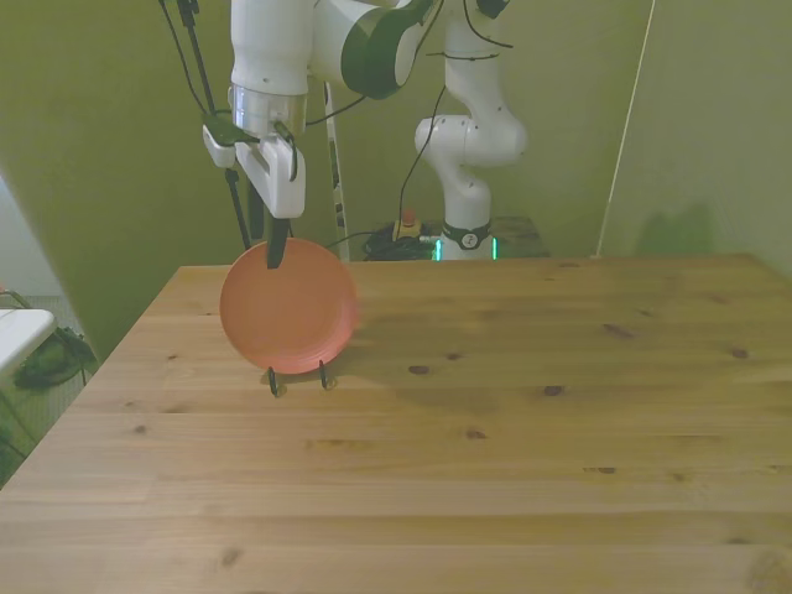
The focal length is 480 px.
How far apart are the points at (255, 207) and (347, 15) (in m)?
0.276
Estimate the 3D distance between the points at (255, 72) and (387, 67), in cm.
14.6
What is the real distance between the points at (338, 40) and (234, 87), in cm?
12.8
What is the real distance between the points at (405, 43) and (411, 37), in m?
0.020
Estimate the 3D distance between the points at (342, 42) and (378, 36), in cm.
4.3
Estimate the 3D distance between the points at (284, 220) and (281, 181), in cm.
7.8
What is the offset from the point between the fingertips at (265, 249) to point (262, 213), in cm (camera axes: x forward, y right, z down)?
1.1, -0.6, -5.3
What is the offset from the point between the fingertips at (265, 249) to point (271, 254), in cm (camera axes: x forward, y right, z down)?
-5.1, 2.2, 1.1
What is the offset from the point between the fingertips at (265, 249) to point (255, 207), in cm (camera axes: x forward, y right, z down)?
0.0, -1.4, -6.0
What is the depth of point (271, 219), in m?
0.593
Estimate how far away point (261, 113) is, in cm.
53.8
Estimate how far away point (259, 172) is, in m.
0.587
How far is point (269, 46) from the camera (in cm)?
50.2
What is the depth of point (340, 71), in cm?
56.4
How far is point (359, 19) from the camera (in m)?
0.535
